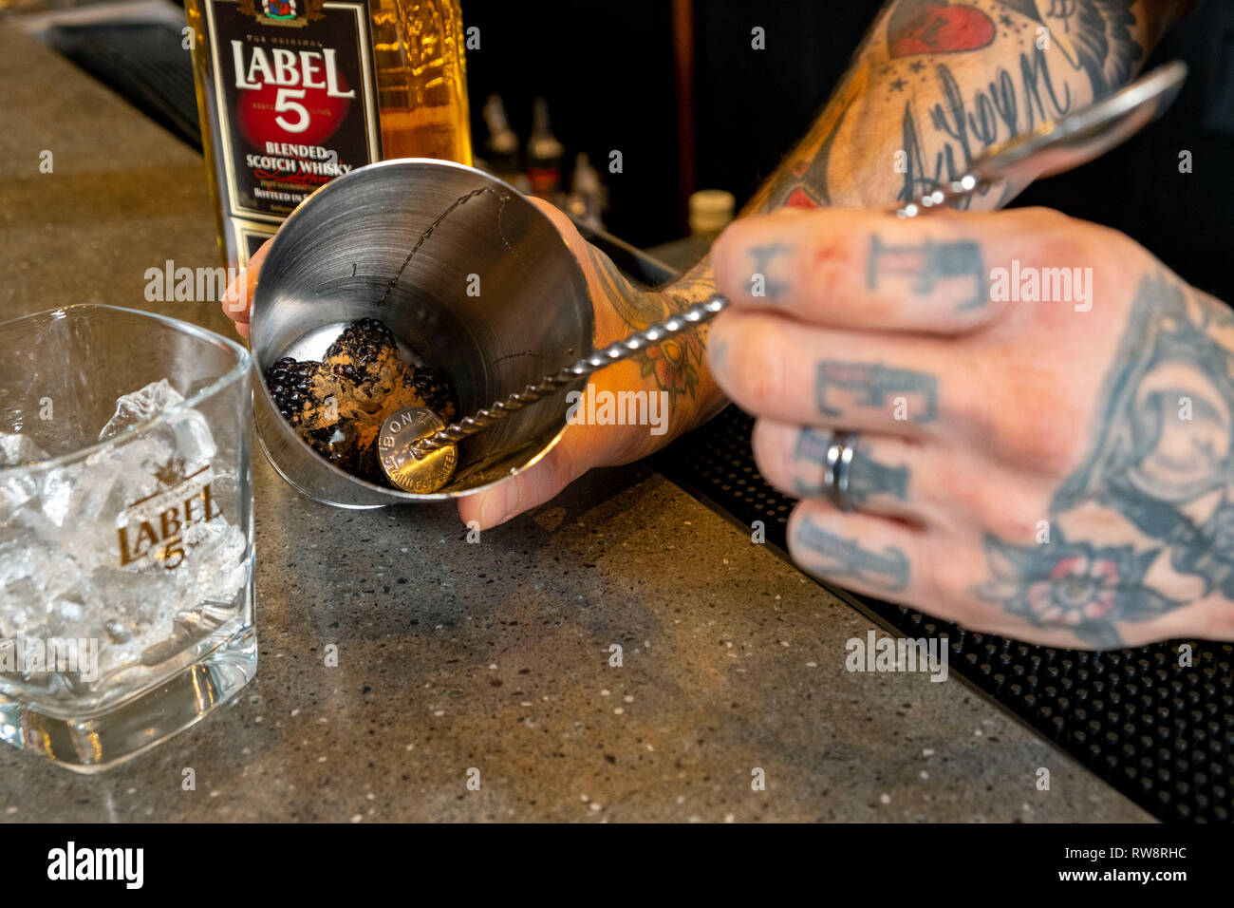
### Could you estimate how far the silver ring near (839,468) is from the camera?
438 millimeters.

